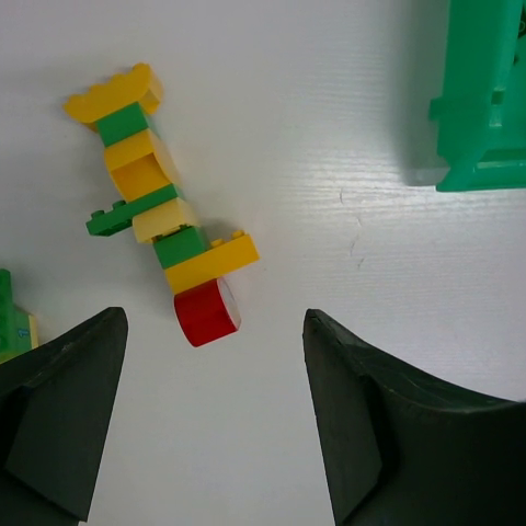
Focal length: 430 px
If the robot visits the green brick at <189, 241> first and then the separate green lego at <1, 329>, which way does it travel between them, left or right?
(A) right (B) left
B

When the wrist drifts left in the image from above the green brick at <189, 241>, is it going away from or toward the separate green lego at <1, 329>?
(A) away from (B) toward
B

